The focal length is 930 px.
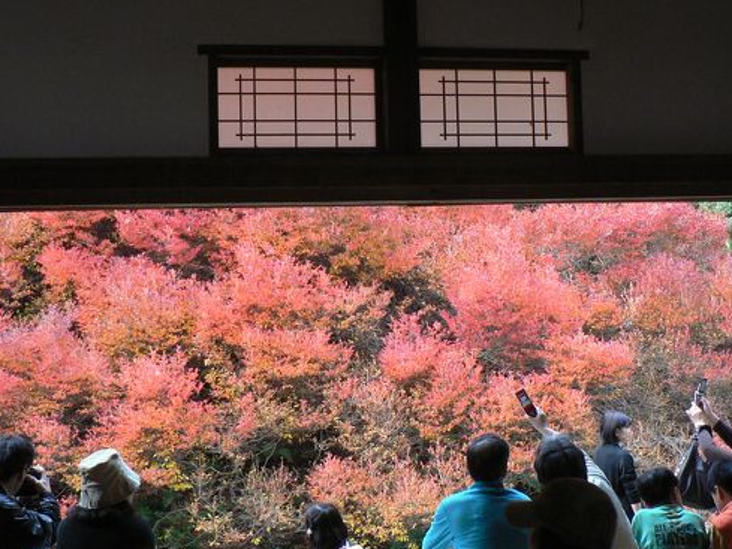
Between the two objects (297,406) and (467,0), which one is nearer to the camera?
(467,0)

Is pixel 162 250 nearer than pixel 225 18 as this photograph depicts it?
No

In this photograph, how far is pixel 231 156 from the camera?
11.6ft

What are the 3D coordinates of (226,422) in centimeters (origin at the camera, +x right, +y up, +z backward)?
(-105, -112, -703)

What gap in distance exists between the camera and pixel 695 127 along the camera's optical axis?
12.6ft

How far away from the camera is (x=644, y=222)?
306 inches

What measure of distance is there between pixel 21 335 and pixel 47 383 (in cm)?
40

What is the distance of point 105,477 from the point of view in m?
2.69

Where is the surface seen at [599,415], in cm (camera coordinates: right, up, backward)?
(188, -114, -749)

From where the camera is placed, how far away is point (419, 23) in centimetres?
363

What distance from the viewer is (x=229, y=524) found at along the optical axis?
6.97 meters

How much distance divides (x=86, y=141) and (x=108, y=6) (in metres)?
0.51

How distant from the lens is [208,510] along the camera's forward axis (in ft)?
22.9

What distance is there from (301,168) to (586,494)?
216cm

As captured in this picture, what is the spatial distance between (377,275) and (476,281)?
0.80m

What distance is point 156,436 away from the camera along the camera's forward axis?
689 centimetres

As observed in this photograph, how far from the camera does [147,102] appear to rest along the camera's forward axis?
3.48 m

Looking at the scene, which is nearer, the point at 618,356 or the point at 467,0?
the point at 467,0

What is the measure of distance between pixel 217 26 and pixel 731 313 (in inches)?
222

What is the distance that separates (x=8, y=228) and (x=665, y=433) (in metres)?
5.46

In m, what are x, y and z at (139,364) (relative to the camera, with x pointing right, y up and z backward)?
(-1.66, -0.66, -6.85)
